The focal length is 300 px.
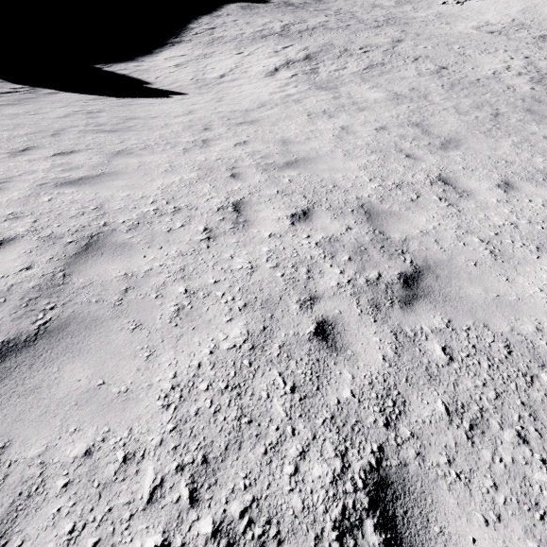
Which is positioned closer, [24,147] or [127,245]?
[127,245]

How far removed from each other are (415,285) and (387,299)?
0.48m

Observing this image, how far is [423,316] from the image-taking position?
10.4 ft

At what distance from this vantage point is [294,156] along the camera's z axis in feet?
23.3

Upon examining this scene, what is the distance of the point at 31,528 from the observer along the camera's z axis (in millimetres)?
1710

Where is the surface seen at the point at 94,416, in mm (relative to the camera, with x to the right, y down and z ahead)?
(-1300, 1029, 2210)

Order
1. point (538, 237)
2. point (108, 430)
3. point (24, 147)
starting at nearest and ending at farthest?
point (108, 430), point (538, 237), point (24, 147)

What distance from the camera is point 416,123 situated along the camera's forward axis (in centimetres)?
904

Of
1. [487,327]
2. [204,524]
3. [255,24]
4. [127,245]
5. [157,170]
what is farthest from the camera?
[255,24]

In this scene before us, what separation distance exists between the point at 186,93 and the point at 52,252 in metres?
13.5

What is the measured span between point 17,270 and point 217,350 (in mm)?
2567

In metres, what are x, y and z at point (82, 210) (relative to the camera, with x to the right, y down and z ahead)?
(-2.93, -0.98, 4.59)

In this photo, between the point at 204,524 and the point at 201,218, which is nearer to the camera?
the point at 204,524

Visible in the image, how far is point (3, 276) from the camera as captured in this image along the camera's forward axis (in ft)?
10.8

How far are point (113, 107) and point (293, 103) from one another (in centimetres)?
700

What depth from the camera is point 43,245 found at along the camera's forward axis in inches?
149

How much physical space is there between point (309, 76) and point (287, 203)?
14260 mm

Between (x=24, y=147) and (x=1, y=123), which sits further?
(x=1, y=123)

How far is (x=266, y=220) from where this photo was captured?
15.1ft

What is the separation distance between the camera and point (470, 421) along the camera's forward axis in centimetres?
233

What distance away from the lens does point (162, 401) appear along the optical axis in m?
2.34

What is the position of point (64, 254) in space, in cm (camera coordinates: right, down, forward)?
(-256, -24, 367)

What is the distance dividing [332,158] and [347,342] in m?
5.39
